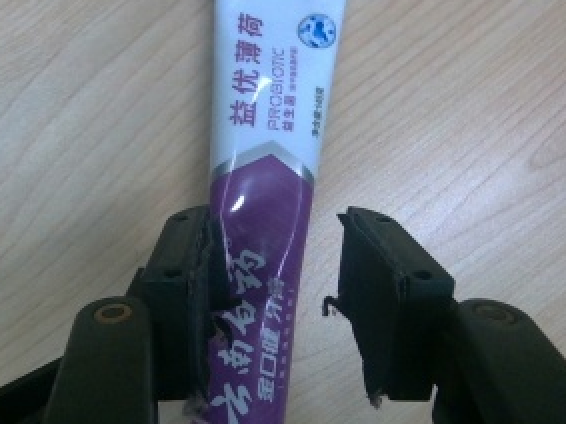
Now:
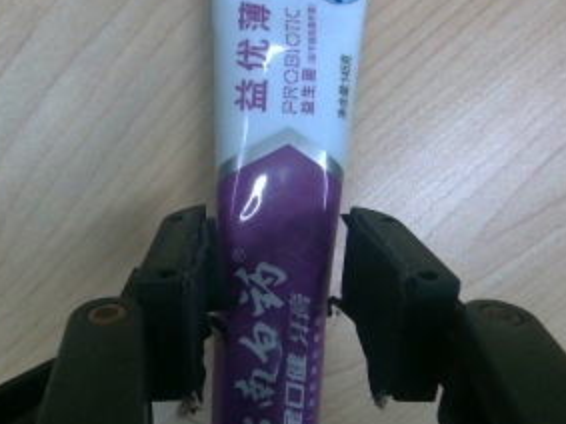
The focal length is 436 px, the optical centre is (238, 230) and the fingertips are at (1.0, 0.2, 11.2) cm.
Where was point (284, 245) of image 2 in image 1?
[265, 237]
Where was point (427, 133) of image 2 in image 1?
[384, 156]
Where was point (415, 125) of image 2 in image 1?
[374, 149]
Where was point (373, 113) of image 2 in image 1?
[340, 136]
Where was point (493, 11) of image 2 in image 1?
[436, 63]
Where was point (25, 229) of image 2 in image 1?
[36, 217]
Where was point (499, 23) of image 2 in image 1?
[441, 73]
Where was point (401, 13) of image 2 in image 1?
[365, 59]
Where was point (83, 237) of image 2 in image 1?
[88, 226]
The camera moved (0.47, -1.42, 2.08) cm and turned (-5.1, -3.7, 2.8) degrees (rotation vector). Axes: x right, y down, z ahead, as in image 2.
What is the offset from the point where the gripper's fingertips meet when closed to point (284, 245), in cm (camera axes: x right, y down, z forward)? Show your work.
In image 1: (265, 237)
Lens distortion: small
With the camera's turn undone = (265, 237) rotated by (5.1, 3.7, -2.8) degrees = (293, 196)
Parallax in y = 196 - 245 = -49 px
Pixels from centre = 196 - 230 = -34 px
Depth = (focal length * move down - pixels from centre * move ahead) / parallax = (436 * (-1.42) - (-34) * 2.08) / (-49) = (-619.12 - (-70.72)) / (-49) = -548.4 / (-49) = 11.2 cm
Right of the camera = (x - centre x) * depth / focal length = (284 - 238) * 11.2 / 436 = 1.2 cm
Down from the camera = (y - centre y) * depth / focal length = (245 - 230) * 11.2 / 436 = 0.4 cm
From the fingertips = (right, down, depth) - fingertips = (1.2, 0.4, 11.2) - (1.0, 0.2, 11.2) = (0.2, 0.2, 0.0) cm
Between the fingers? yes
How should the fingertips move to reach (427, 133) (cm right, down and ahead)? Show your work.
In image 1: (384, 156)
Lens distortion: small
With the camera's turn undone = (384, 156) rotated by (5.1, 3.7, -2.8) degrees = (414, 105)
Parallax in y = 105 - 133 = -28 px
Pixels from centre = 105 - 230 = -125 px
Depth = (focal length * move down - pixels from centre * move ahead) / parallax = (436 * (-1.42) - (-125) * 2.08) / (-28) = (-619.12 - (-260)) / (-28) = -359.12 / (-28) = 12.8 cm
Right of the camera = (x - centre x) * depth / focal length = (427 - 238) * 12.8 / 436 = 5.5 cm
Down from the camera = (y - centre y) * depth / focal length = (133 - 230) * 12.8 / 436 = -2.8 cm
From the fingertips = (right, down, depth) - fingertips = (5.5, -2.8, 12.8) - (1.0, 0.2, 11.2) = (4.5, -3.0, 1.6) cm
Between the fingers? no
